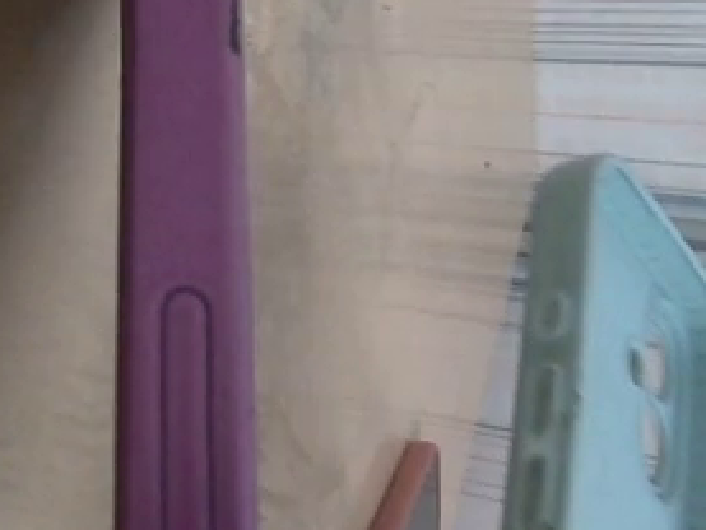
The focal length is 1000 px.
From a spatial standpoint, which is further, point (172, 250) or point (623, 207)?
point (623, 207)

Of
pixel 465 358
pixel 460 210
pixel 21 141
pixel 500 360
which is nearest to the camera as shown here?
pixel 21 141

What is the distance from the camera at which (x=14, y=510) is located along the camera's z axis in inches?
5.43

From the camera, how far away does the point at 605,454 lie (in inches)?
6.65

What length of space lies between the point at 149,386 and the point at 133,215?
0.49 inches

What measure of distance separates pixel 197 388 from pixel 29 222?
78mm

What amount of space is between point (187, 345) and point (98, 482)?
0.11 m

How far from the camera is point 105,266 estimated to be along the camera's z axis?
15.5cm

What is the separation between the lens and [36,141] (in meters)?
0.13

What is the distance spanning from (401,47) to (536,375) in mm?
172

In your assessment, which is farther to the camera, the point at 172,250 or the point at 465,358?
the point at 465,358

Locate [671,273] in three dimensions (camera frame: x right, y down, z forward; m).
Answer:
(0.060, 0.002, 0.207)

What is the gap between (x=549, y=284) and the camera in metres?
0.17

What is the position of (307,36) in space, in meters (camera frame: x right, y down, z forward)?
(-0.011, -0.051, 0.232)

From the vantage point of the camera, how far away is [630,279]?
190 millimetres

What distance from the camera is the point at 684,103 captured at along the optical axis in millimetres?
589

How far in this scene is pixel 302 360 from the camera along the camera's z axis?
0.854 ft

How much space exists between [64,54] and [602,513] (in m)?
0.11

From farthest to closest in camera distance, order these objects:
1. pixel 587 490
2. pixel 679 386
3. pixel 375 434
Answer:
pixel 375 434 → pixel 679 386 → pixel 587 490

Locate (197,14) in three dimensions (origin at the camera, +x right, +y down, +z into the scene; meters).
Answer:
(-0.012, -0.019, 0.076)

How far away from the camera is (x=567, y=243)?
6.78 inches

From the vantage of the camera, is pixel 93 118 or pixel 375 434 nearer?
pixel 93 118
